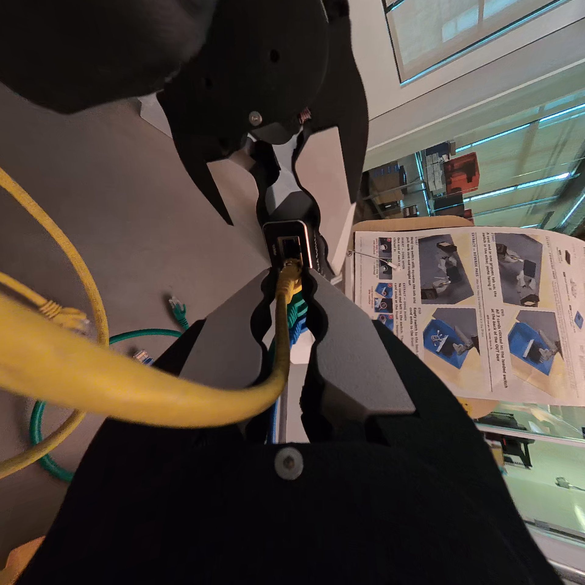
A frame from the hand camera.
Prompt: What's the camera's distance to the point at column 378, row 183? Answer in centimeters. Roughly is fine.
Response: I'd estimate 355 centimeters.

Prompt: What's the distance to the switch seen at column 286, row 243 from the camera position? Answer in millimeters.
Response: It's 148 millimeters away.

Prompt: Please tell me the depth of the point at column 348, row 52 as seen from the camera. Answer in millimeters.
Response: Estimated at 95 millimeters.

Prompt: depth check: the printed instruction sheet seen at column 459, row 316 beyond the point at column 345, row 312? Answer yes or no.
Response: yes

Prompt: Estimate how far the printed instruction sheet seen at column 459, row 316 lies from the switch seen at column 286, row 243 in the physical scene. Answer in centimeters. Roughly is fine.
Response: Just about 38 centimeters.

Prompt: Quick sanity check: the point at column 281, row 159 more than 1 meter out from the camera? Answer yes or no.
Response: no

